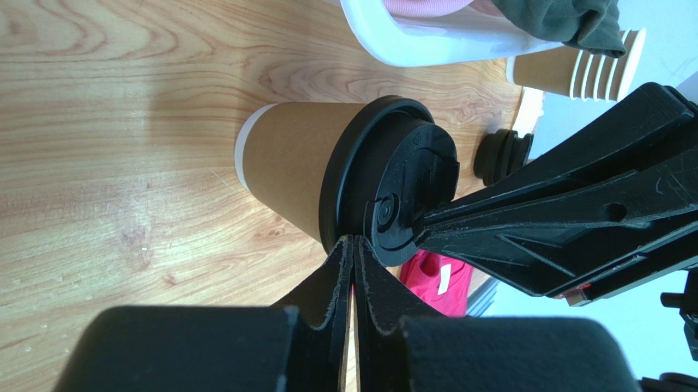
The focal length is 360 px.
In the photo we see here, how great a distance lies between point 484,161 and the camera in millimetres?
504

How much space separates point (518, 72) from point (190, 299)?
1.641 feet

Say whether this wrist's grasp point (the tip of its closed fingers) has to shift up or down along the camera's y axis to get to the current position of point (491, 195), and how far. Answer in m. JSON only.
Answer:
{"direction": "up", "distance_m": 0.021}

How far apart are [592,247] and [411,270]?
255mm

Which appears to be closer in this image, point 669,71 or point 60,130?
point 60,130

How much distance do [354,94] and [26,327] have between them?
0.23 metres

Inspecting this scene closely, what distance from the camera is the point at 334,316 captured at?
0.07 metres

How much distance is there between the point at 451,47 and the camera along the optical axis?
0.495ft

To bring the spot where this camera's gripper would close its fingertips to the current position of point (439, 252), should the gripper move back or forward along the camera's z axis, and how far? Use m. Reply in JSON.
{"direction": "forward", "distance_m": 0.024}

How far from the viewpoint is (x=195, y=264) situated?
0.681 ft

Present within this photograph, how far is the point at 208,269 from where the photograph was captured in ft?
0.71

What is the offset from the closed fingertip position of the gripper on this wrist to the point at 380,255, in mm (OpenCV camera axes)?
(13, 7, 15)

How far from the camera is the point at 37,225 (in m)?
0.14

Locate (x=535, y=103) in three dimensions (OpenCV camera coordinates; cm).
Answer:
(33.6, -17.8, 65.3)

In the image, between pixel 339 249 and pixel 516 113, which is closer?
pixel 339 249

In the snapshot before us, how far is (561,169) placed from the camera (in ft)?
0.52

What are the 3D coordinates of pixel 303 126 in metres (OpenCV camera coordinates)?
(-0.025, -0.035, 0.172)

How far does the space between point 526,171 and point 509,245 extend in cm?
3.6

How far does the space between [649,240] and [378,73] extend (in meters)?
0.21

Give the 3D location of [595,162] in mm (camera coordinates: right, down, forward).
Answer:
(106, -16, 154)

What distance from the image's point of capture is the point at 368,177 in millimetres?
147

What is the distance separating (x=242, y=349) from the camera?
0.03 m

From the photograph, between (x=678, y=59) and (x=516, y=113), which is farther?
(x=678, y=59)

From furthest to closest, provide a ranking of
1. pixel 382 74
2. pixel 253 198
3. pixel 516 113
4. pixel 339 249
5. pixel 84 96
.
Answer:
1. pixel 516 113
2. pixel 382 74
3. pixel 253 198
4. pixel 84 96
5. pixel 339 249

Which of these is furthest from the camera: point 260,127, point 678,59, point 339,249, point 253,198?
point 678,59

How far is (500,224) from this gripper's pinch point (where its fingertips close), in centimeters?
6.6

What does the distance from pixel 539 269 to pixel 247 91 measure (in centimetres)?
18.8
